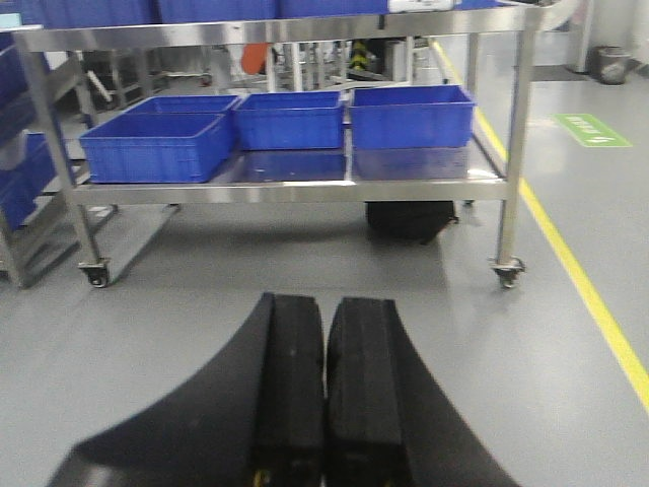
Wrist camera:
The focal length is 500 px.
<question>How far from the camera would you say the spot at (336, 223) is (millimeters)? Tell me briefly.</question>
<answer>Relative to the camera, the spot at (336, 223) sits at a depth of 2202 millimeters.</answer>
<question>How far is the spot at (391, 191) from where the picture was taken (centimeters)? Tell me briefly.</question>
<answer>From the lens, the spot at (391, 191) is about 158.8 centimeters away.</answer>
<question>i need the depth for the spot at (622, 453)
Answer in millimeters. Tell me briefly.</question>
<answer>The camera is separated from the spot at (622, 453) by 1108 millimeters.</answer>
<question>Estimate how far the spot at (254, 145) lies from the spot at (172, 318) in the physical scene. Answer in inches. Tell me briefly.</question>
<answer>From the spot at (172, 318) to the spot at (254, 145) it is 29.4 inches.</answer>
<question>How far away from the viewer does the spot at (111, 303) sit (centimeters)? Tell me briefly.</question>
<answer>Seen from the camera, the spot at (111, 303) lies at a depth of 174.2 centimeters.</answer>
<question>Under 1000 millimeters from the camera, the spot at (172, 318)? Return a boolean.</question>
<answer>False</answer>
